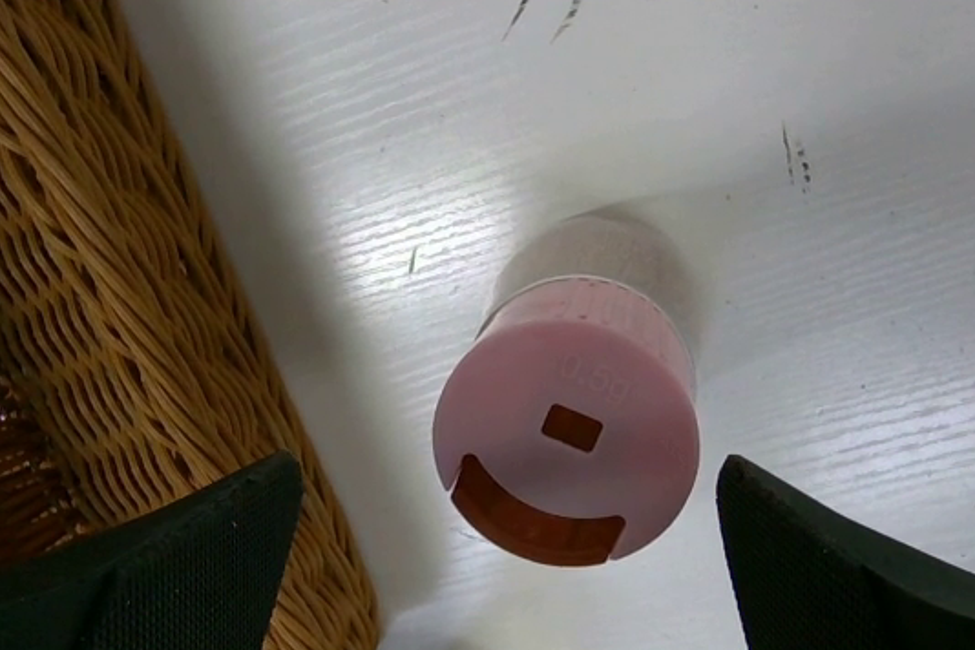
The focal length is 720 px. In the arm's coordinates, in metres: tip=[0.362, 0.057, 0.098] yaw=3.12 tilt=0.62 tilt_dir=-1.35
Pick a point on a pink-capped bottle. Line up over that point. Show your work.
Pink-capped bottle: pixel (565, 422)
Spot straight below the gripper: (506, 468)
Offset right in the image ≈ 0.015 m
Offset up in the image ≈ 0.018 m
Image right, in the arm's axes = (cos(yaw), sin(yaw)) = (cos(3.12), sin(3.12)) = (-1.000, 0.022)
Image up, in the arm's axes = (-sin(yaw), cos(yaw)) = (-0.022, -1.000)
Move = offset right * image right + offset up * image up = 0.015 * (-1.000, 0.022) + 0.018 * (-0.022, -1.000) = (-0.015, -0.018) m
Target = tip + move = (0.362, 0.057) + (-0.015, -0.018) = (0.347, 0.039) m
Length of the move = sqrt((-0.015)^2 + (-0.018)^2) = 0.023 m
Lined up before the move (within 0.02 m)? 0.023 >= 0.02, so no
